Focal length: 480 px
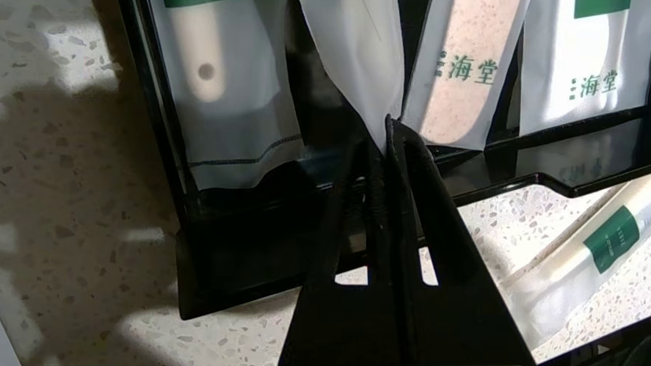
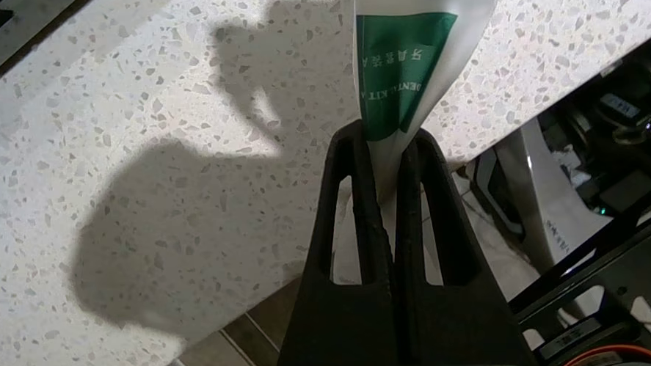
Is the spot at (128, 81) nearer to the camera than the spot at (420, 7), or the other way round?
spot at (420, 7)

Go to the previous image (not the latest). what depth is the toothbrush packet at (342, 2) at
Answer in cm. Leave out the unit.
12.8

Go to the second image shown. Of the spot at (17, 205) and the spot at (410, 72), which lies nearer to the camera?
spot at (410, 72)

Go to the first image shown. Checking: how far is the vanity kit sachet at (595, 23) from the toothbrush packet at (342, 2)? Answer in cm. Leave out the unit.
10.9

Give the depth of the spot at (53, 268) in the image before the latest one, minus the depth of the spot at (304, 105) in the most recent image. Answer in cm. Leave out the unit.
-3.3

